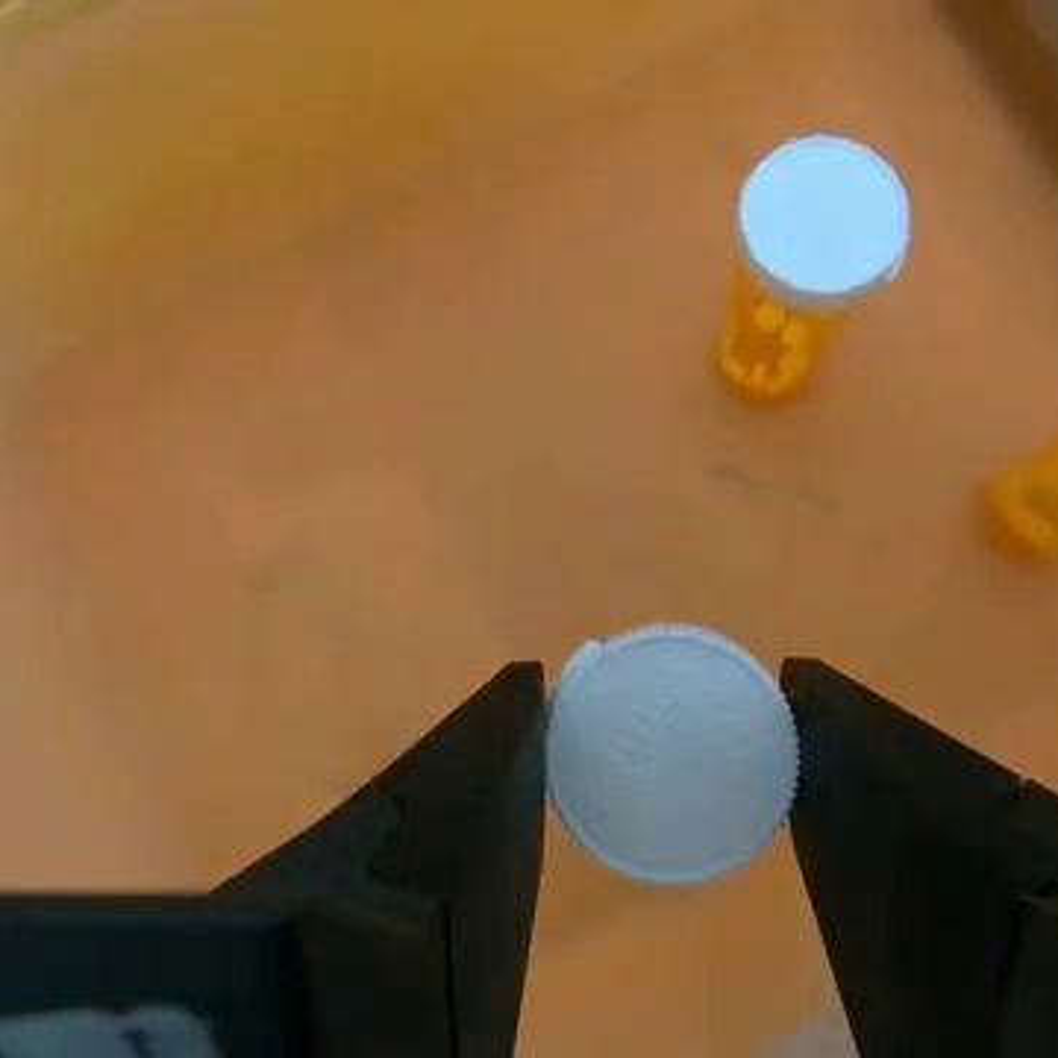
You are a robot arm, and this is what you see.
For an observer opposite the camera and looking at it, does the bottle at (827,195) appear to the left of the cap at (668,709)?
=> yes
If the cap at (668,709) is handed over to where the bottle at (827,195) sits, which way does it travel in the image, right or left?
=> right
